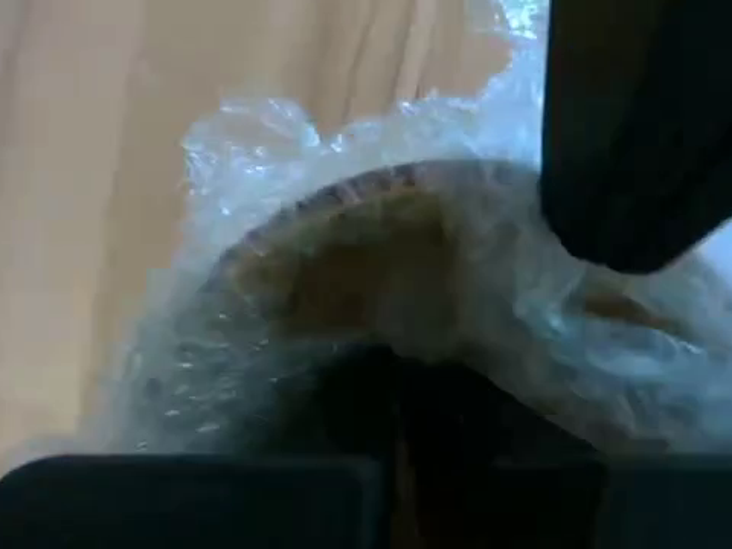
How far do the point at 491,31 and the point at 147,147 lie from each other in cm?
9.5

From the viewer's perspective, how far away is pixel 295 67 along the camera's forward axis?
12.7cm

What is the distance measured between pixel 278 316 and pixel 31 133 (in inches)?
3.56

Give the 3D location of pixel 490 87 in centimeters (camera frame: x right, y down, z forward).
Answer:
(3.2, -4.8, 12.8)

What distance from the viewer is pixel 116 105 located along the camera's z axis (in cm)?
12.8

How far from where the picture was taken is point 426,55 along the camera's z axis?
5.02 inches

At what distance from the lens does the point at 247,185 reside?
12.3 centimetres

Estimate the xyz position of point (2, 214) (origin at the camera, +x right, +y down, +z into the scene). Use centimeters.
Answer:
(-9.8, -1.6, 13.2)

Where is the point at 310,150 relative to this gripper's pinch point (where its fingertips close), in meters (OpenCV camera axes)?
(-0.025, -0.051, 0.017)

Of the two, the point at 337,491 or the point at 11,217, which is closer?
the point at 337,491

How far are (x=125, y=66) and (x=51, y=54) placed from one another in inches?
0.76

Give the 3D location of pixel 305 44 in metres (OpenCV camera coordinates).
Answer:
(-0.015, -0.059, 0.127)

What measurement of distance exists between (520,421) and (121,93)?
4.88 inches

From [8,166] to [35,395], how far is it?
0.06m

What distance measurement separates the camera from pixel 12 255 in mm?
133

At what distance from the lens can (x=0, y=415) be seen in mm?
140

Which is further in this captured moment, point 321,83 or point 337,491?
point 321,83

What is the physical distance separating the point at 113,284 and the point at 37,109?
49mm

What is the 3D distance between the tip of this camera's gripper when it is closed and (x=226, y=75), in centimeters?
8.6

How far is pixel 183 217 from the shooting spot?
132 mm

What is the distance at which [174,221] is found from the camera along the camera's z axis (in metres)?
0.13

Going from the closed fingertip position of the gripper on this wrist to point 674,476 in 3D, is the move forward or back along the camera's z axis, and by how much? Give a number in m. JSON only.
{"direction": "back", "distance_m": 0.076}

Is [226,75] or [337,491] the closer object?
[337,491]

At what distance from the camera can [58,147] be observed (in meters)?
0.13
